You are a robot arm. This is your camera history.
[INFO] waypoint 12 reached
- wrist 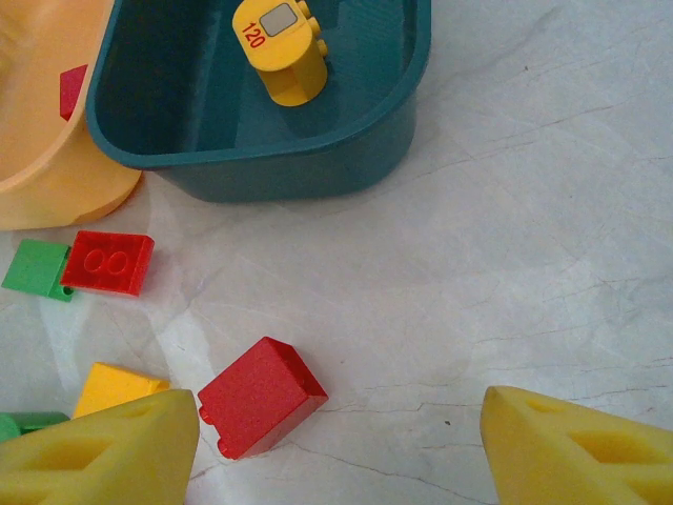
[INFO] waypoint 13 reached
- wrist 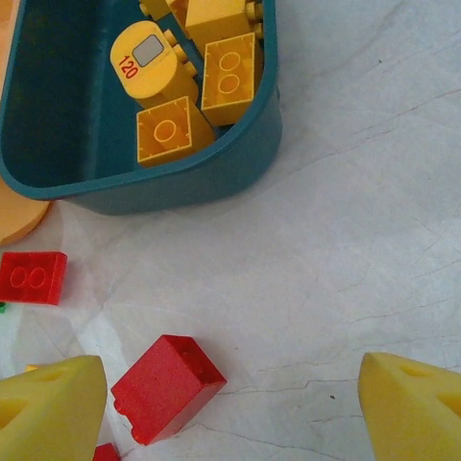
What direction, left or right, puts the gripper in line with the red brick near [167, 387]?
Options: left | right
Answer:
left
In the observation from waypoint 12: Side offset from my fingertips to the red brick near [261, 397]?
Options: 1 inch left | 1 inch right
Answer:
1 inch left
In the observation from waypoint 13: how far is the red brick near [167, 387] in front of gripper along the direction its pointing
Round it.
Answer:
2 inches
